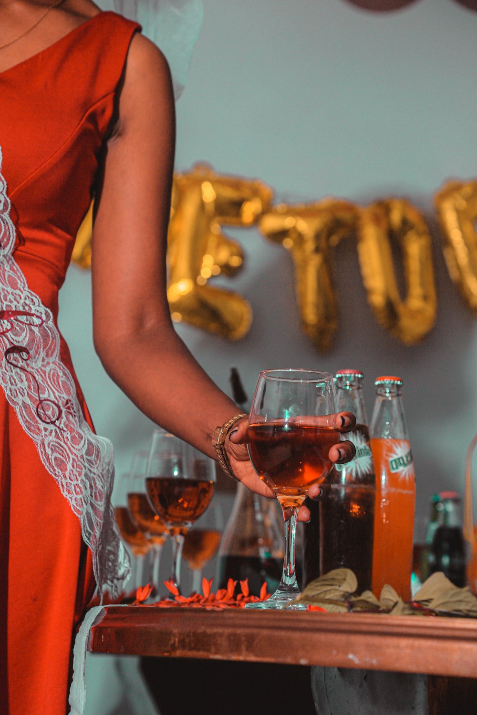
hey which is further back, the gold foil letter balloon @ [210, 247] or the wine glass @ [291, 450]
the gold foil letter balloon

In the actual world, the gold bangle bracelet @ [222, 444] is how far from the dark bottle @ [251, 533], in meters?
about 0.620 m

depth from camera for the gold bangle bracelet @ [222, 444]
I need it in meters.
about 1.062 m

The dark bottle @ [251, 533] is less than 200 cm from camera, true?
yes

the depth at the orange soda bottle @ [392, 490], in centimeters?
about 125.8 cm

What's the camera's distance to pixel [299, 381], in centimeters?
about 100.9 cm

